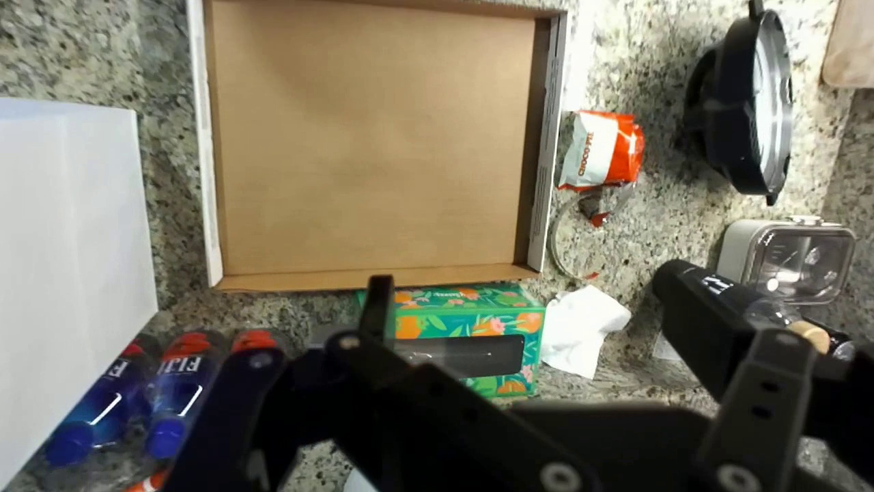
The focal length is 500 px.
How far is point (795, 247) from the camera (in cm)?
73.3
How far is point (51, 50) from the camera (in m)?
0.494
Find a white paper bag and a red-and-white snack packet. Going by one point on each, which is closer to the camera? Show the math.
White paper bag: at (75, 226), depth ≈ 39.3 cm
Red-and-white snack packet: at (594, 151), depth ≈ 61.6 cm
Depths: 39.3 < 61.6
Answer: white paper bag
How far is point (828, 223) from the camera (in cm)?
75.1
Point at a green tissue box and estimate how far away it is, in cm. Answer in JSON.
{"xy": [472, 314], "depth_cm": 58.6}
